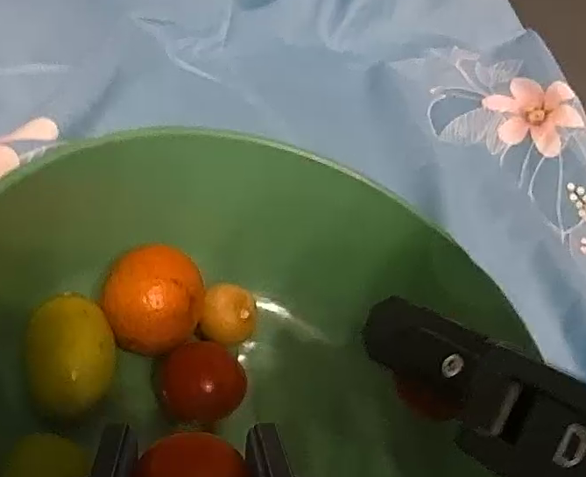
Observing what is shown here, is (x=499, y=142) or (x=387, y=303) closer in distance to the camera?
(x=387, y=303)

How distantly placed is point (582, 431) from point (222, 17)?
0.436 metres

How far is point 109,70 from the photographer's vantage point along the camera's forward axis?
0.320 metres

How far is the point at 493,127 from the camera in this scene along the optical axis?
545mm

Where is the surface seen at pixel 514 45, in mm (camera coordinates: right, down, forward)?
(274, -235, 589)

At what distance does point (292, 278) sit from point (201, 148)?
0.235 feet

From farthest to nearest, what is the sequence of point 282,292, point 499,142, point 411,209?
point 499,142 → point 282,292 → point 411,209

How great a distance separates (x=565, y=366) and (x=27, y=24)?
0.470 meters

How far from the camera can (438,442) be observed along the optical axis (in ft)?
0.677

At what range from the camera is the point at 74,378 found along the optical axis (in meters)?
0.162

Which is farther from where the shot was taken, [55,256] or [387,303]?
[55,256]

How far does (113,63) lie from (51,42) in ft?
0.208

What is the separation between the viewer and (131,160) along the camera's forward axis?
0.606ft

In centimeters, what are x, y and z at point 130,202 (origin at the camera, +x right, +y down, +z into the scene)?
(-5.9, -1.4, 19.2)

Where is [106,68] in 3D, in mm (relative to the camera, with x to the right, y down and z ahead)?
(-114, -110, 317)

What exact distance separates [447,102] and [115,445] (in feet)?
1.749

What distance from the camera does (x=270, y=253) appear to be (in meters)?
0.231

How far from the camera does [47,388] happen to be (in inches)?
6.28

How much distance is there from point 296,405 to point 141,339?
2.84 inches

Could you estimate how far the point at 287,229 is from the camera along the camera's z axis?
0.227 metres

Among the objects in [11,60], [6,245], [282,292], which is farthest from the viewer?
[11,60]

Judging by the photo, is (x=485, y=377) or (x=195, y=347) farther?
(x=195, y=347)

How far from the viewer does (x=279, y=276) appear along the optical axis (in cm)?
23.6
